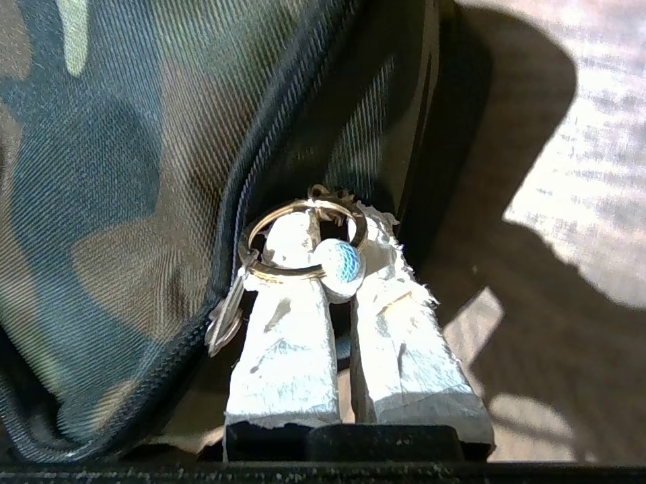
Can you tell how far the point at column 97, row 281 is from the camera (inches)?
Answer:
Close to 6.0 in.
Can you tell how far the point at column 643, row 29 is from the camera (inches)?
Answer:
Close to 7.7 in.
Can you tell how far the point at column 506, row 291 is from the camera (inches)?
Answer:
Close to 9.3 in.
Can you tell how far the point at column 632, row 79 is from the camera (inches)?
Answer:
Close to 7.8 in.
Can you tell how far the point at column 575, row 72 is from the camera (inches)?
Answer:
Close to 8.3 in.
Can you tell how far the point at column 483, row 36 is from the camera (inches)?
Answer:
Close to 8.9 in.
